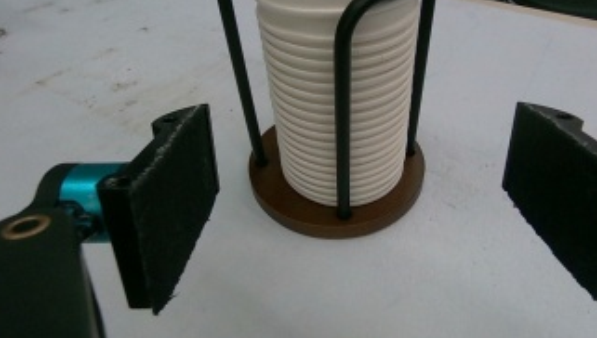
Q: What distance is pixel column 173, row 333 from the camera at, in centimetres?
A: 18.8
Q: What distance is pixel column 430, row 335 from the camera at, in centimetres?
A: 17.7
Q: What distance is pixel column 341, row 314 from the camera at, in centimetres?
A: 18.7
Q: What distance is pixel column 363, row 203 from the camera at, in centimetres?
A: 21.9
Q: What distance is pixel column 66, row 116 from the camera at, in centimetres?
A: 32.0
Q: What distance is pixel column 95, row 39 from the camera at, in centimetres?
A: 41.9
Q: Work out how far pixel column 49, row 91 is from the camera's viewpoint. Answer in centimetres.
A: 34.8
Q: Find the distance between pixel column 66, row 116 and pixel column 341, row 314. Answer in centimetres.
A: 26.1
